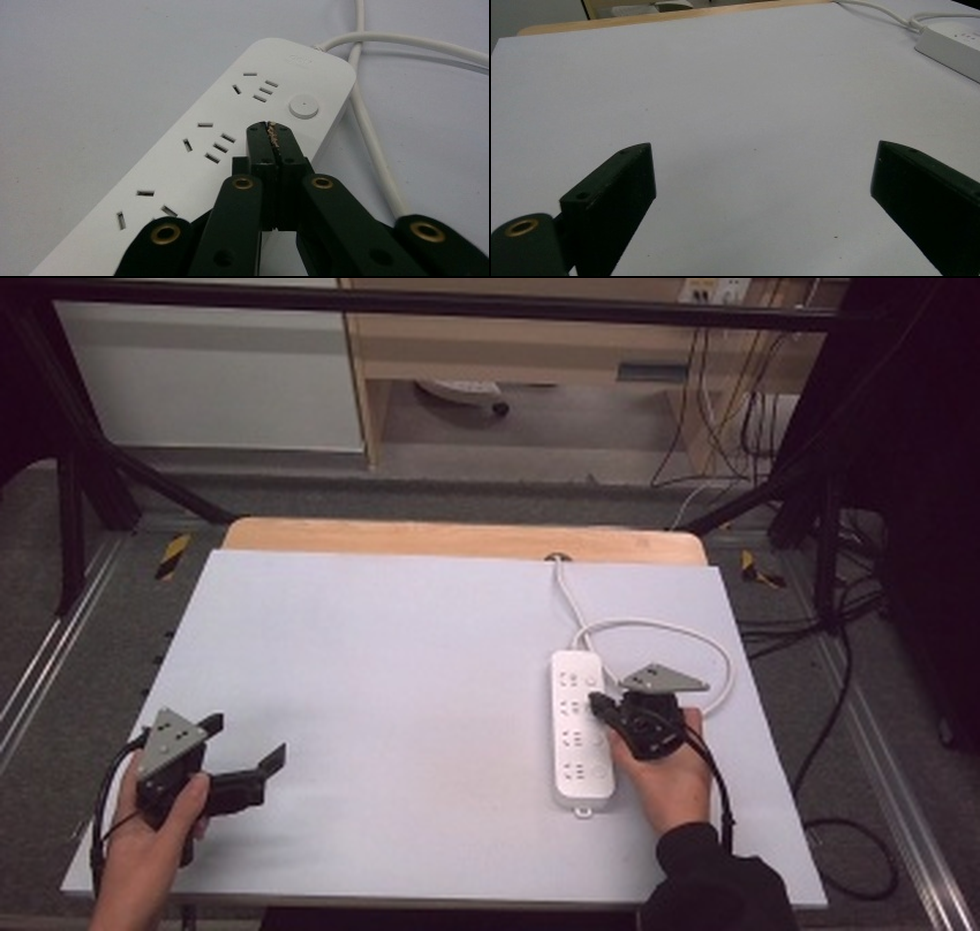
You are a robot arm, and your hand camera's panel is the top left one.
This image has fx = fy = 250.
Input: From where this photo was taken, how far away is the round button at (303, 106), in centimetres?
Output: Approximately 12.6 centimetres.
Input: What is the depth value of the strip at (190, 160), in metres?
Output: About 0.113 metres from the camera.
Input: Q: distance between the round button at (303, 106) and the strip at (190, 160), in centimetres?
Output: Straight line: 6.1 centimetres.
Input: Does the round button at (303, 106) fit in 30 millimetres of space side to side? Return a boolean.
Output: true
